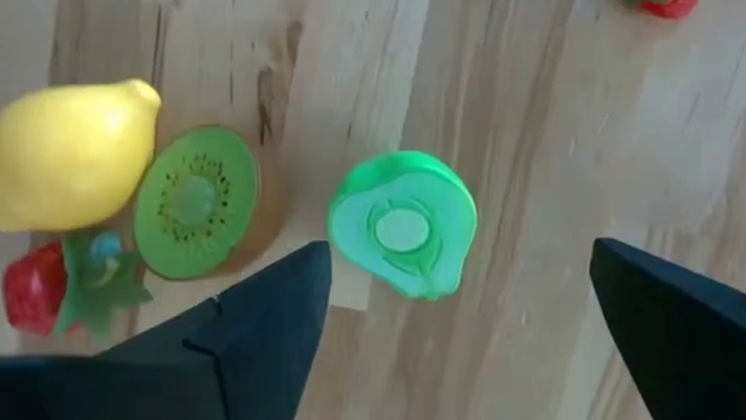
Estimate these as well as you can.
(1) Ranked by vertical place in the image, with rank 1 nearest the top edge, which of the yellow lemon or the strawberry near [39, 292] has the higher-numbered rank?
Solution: the strawberry
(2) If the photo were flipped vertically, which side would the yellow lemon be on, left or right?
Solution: left
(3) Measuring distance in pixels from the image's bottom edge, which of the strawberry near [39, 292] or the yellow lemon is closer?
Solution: the strawberry
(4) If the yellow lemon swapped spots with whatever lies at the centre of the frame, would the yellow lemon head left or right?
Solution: right
